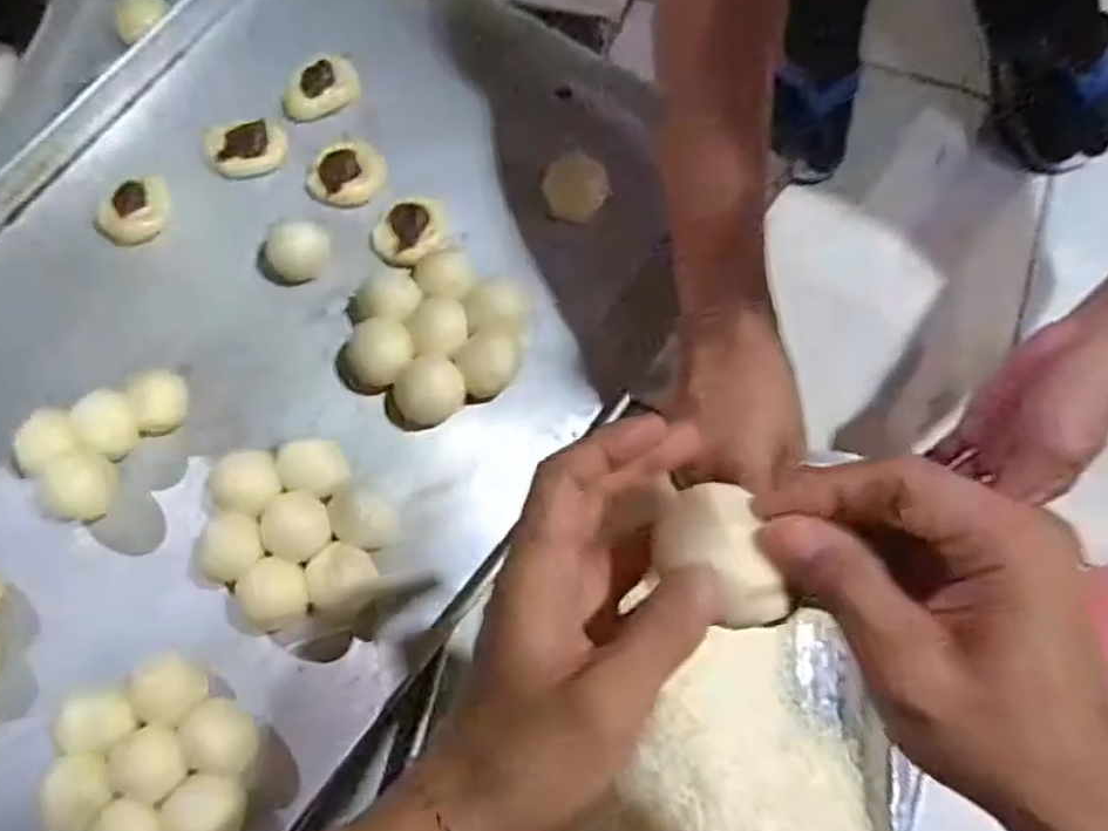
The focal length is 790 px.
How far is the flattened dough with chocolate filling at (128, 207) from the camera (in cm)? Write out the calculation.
Edges: (96, 212), (170, 212)
Physical size ~ 5.3 cm
Size in the image = 170 - 96 = 74 px
Distance from the camera = focal length * physical size / size in the image = 790 * 5.3 / 74 = 56.6 cm
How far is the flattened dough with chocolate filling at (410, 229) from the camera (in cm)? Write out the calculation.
Edges: (371, 233), (447, 233)
Physical size ~ 5.3 cm
Size in the image = 447 - 371 = 76 px
Distance from the camera = focal length * physical size / size in the image = 790 * 5.3 / 76 = 55.1 cm
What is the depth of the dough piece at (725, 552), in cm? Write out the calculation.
Edges: (724, 482), (724, 627)
Physical size ~ 4.9 cm
Size in the image = 627 - 482 = 145 px
Distance from the camera = focal length * physical size / size in the image = 790 * 4.9 / 145 = 26.7 cm
